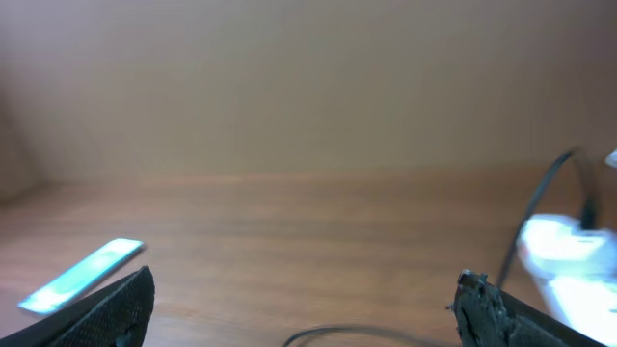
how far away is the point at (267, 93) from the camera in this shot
Close to 612 millimetres.

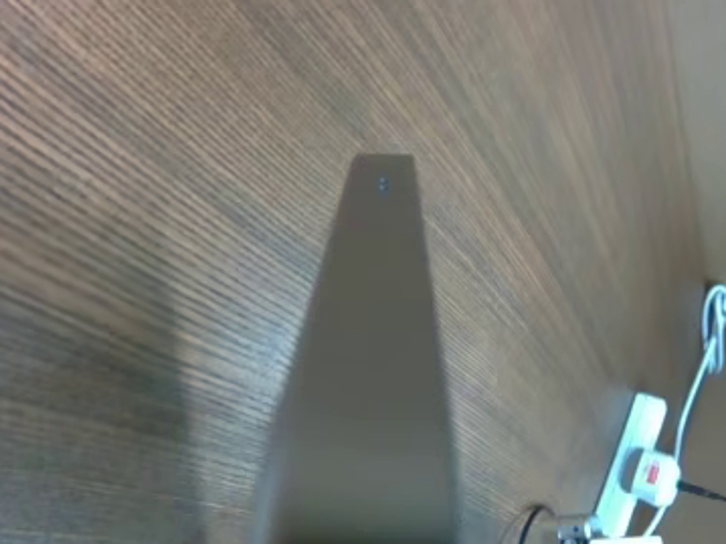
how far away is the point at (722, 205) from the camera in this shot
Close to 690 millimetres.

